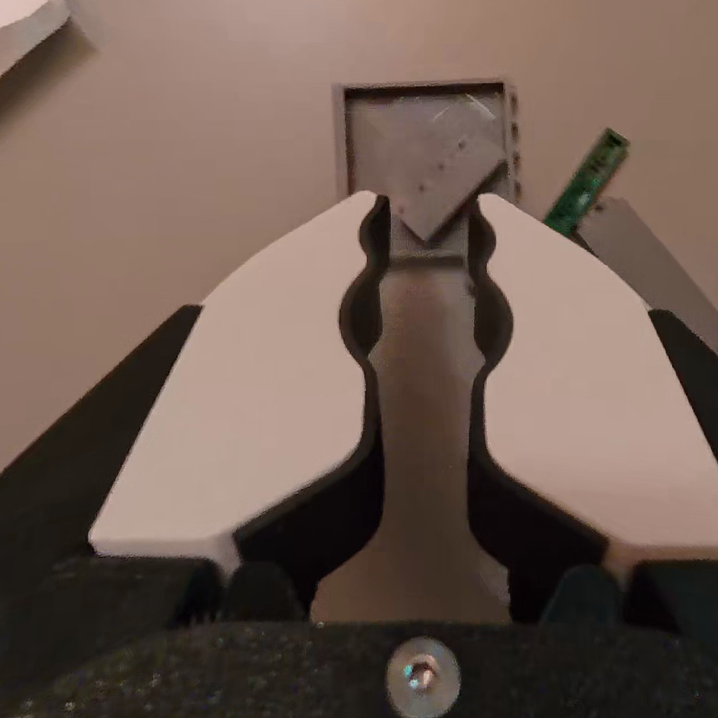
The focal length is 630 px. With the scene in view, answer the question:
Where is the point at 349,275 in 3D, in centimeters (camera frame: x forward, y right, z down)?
(10.0, -0.1, -1.4)

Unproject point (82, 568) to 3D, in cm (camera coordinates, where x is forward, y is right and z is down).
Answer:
(6.8, -2.5, 1.9)

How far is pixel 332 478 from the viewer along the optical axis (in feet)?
0.240

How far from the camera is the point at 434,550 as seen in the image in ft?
0.612

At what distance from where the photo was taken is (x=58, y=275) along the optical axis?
0.608ft

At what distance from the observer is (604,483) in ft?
0.229

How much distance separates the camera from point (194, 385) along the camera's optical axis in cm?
8.5

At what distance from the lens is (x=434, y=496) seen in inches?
7.25

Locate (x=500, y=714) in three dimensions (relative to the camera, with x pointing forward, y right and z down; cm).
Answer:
(5.2, 1.1, 2.6)

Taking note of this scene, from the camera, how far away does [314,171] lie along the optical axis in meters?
0.173

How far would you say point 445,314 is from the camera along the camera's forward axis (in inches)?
6.90

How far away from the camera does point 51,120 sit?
0.585 feet
